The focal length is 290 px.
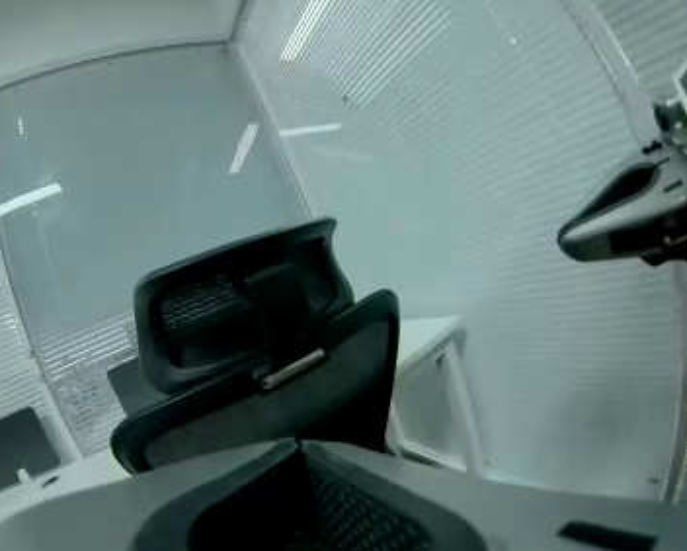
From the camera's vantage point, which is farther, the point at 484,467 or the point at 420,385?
the point at 420,385

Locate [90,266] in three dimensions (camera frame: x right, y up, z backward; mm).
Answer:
(-924, 48, -850)

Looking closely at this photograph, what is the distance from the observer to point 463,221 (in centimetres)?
83.8

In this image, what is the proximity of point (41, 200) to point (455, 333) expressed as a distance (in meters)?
1.61

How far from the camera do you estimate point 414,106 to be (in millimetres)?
813

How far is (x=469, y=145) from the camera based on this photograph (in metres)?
0.74

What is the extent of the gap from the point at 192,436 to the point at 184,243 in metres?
0.92

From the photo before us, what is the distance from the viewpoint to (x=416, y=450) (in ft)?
4.48

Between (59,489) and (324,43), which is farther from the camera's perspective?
(324,43)

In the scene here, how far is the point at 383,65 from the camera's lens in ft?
2.71

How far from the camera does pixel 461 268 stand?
89.2cm

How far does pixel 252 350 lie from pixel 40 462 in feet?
3.67

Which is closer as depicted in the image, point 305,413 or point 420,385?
point 305,413

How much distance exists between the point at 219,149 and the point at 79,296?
86.1cm

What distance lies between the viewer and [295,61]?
107.5 centimetres

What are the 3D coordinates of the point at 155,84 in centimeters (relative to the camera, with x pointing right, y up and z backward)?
(-84.8, 92.7, -109.1)

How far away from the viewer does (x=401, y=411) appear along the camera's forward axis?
1398 mm
